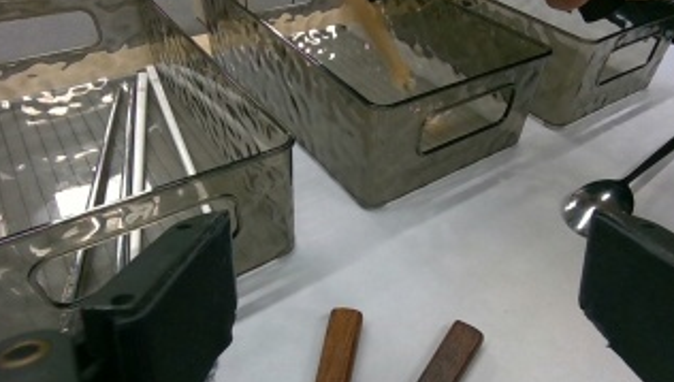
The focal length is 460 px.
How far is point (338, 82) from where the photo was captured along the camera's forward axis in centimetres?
26.6

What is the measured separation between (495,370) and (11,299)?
0.677ft

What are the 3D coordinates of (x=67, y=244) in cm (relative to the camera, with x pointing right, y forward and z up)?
(-10.2, 18.3, -2.0)

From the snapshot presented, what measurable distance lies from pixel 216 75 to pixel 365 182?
10.9 centimetres

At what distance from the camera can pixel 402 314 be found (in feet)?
0.778

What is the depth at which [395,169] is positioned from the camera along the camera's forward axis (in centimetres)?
28.3

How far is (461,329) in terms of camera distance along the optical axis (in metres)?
0.220

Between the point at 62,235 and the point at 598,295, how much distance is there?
18.0 cm

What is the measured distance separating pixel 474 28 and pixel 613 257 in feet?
1.019

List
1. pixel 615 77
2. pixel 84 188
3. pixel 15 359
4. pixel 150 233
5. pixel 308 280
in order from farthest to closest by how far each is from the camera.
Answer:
pixel 615 77 → pixel 84 188 → pixel 150 233 → pixel 308 280 → pixel 15 359

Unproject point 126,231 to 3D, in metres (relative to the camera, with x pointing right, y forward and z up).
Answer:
(-0.085, 0.195, -0.017)

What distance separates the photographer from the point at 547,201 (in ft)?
0.999

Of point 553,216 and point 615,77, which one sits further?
point 615,77

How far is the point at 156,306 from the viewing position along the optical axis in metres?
0.067

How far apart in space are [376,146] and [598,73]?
21.5 centimetres

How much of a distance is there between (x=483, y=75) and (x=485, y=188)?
0.080m

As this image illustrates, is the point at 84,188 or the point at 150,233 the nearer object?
the point at 150,233

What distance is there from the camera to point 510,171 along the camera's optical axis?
0.328 meters

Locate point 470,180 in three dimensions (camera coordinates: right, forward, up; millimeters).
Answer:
(94, 320, 7)

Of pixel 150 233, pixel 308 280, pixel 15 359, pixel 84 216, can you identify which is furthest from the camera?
pixel 150 233

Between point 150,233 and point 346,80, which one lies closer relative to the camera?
point 150,233

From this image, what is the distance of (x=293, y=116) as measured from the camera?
0.338m

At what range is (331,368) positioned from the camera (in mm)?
205
